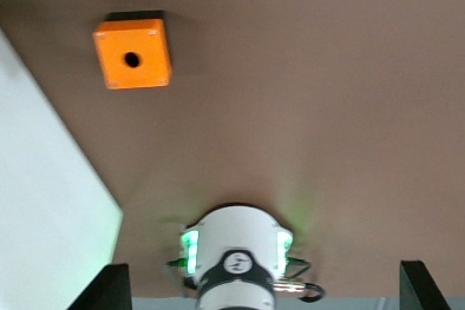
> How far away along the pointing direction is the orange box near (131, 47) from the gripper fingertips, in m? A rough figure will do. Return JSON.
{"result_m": 0.39}
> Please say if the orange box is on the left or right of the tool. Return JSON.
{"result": "left"}
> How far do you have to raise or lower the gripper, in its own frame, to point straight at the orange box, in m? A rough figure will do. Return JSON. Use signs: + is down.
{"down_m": -0.08}
